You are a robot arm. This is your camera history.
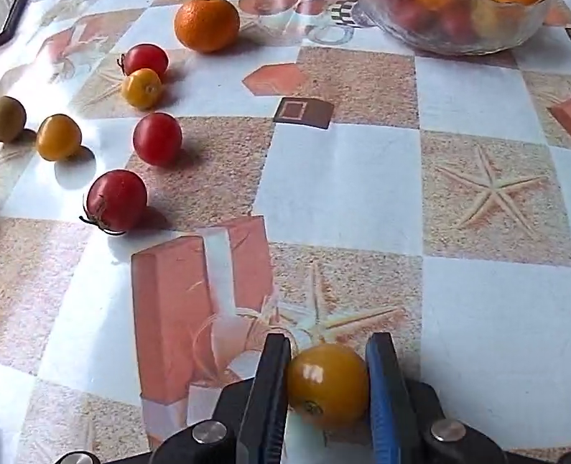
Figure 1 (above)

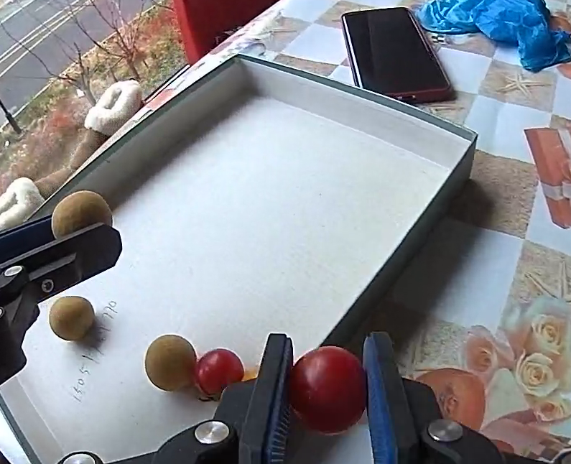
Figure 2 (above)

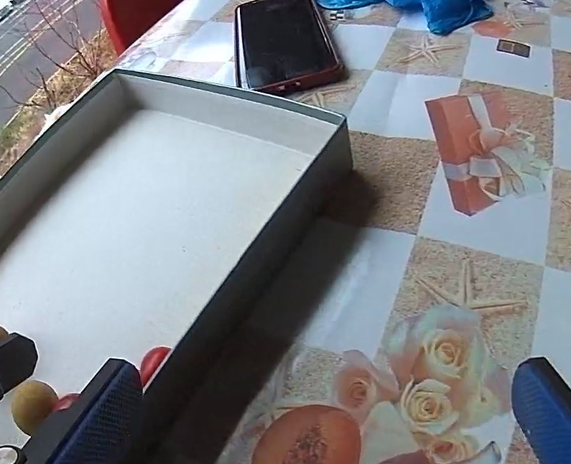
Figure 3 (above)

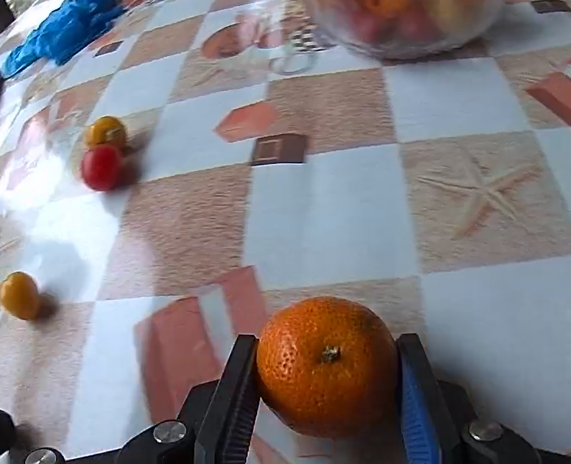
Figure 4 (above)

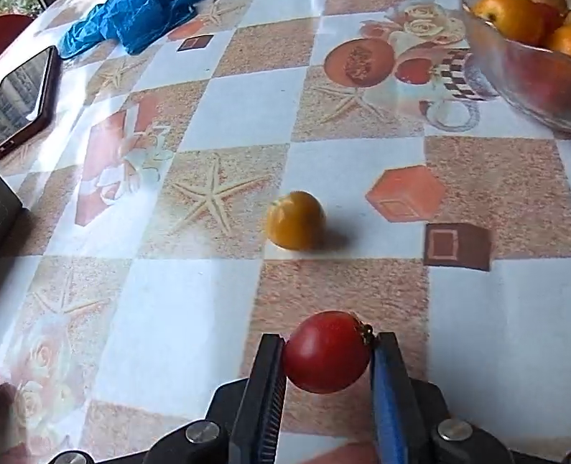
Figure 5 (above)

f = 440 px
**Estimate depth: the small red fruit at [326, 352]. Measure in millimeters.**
108 millimetres

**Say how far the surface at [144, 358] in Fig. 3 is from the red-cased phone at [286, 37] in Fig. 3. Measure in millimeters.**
263 millimetres

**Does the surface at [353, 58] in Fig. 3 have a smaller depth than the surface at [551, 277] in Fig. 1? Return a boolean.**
false

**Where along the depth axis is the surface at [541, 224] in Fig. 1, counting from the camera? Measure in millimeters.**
151 millimetres

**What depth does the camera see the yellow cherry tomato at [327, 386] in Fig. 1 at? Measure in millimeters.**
106 millimetres

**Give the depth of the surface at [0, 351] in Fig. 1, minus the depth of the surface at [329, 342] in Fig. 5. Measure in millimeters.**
31 millimetres

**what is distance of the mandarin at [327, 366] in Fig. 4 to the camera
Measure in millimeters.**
98 millimetres

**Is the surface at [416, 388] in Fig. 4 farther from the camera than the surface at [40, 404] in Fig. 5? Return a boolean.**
false

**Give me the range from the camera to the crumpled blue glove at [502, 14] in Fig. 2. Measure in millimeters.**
346 millimetres

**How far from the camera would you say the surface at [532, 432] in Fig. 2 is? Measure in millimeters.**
165 millimetres

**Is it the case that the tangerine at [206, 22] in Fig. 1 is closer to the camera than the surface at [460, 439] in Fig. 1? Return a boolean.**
false

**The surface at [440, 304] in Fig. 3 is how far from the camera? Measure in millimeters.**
181 millimetres

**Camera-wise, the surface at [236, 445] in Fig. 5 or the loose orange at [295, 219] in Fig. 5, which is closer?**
the surface at [236, 445] in Fig. 5

